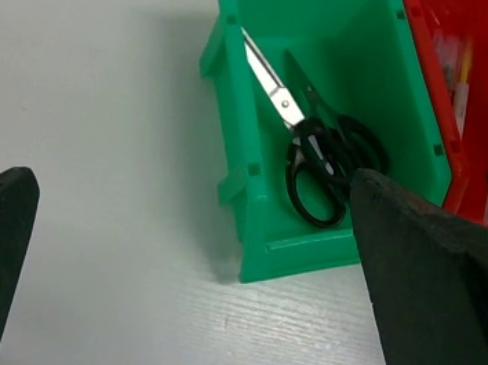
Distance from the claw tips to the scissors is estimated at 0.202 metres.
The straight-line distance between the gripper tips and the green bin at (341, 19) is 0.251 metres.
